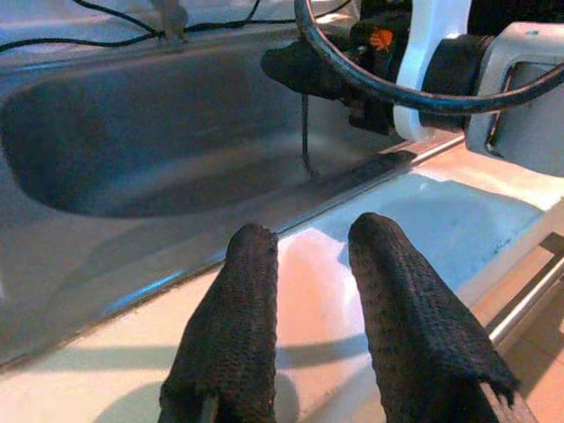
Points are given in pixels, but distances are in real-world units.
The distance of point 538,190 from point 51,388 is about 9.5 inches.
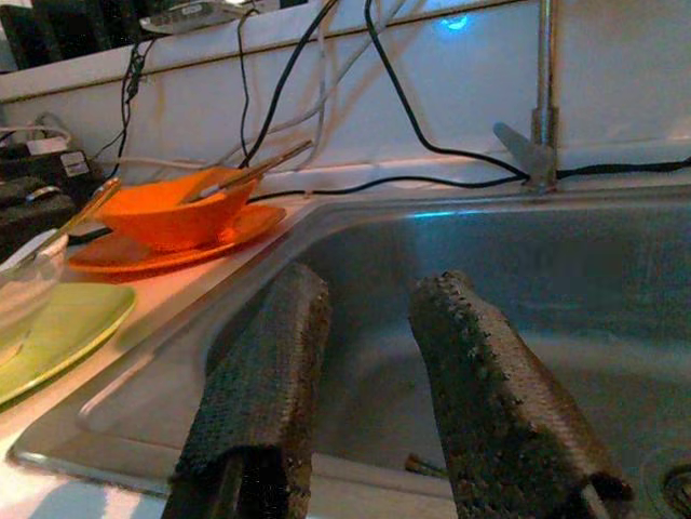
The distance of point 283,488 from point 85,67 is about 31.0 inches.
